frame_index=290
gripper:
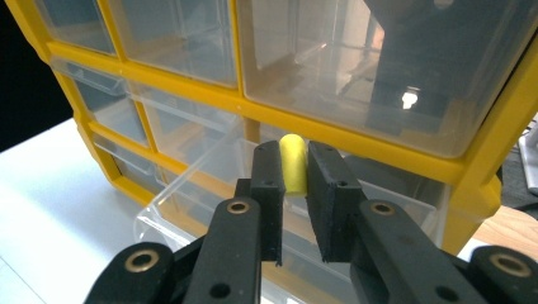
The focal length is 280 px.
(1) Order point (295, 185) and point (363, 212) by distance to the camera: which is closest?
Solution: Point (363, 212).
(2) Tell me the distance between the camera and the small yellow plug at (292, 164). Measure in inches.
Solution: About 4.4 in.
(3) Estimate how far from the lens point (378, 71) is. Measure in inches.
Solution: About 5.1 in.
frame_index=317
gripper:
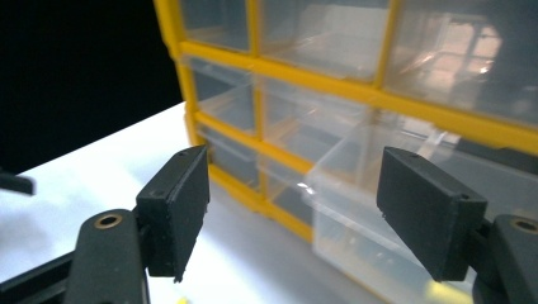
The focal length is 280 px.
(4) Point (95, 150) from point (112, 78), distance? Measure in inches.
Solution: About 24.2 in.
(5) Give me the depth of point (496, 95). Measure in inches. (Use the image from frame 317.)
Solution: About 6.1 in.
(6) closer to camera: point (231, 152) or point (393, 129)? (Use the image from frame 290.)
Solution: Point (393, 129).
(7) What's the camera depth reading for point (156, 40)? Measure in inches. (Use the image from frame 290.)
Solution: About 7.6 in.
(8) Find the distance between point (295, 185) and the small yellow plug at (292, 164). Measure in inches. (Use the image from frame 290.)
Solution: About 0.4 in.
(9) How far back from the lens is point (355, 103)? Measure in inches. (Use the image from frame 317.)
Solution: About 8.1 in.
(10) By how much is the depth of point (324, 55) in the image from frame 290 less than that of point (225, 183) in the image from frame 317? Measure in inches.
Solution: 10.5 in.
